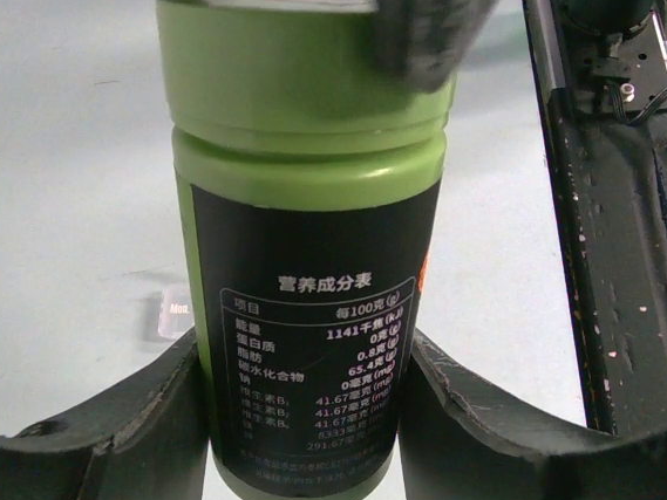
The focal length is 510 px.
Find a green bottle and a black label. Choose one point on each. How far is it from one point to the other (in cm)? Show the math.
Green bottle: at (310, 142), depth ≈ 6.9 cm
Black label: at (313, 275), depth ≈ 8.1 cm
Difference in the image plane ≈ 1.8 cm
Depth difference = 8.1 − 6.9 = 1.2 cm
Straight-line distance = √(difference in the image plane² + depth difference²) = √(1.8² + 1.2²) = 2.2 cm
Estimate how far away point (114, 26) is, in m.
0.512
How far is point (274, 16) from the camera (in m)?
0.062
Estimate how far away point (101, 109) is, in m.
0.474
